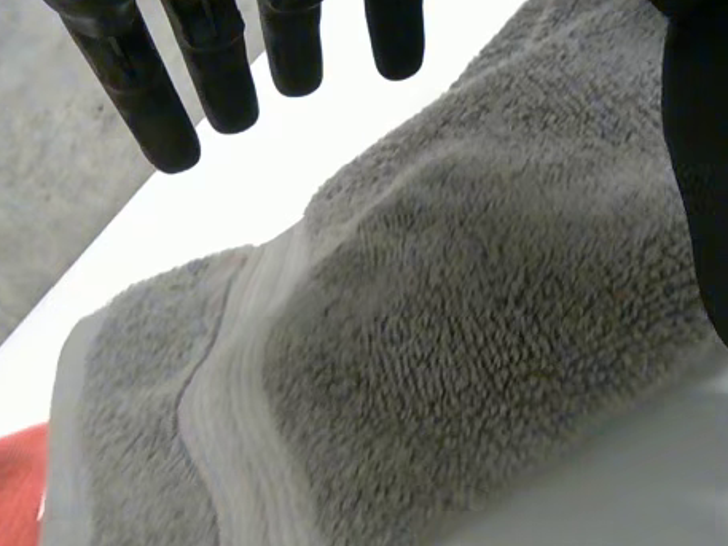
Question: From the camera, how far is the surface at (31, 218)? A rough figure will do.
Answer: The camera is 603 mm from the surface at (31, 218).

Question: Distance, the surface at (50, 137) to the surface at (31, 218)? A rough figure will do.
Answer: Somewhere around 80 mm.

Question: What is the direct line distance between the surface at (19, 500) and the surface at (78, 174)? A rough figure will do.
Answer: I get 410 mm.

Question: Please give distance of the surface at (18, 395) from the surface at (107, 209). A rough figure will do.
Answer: Roughly 227 mm.

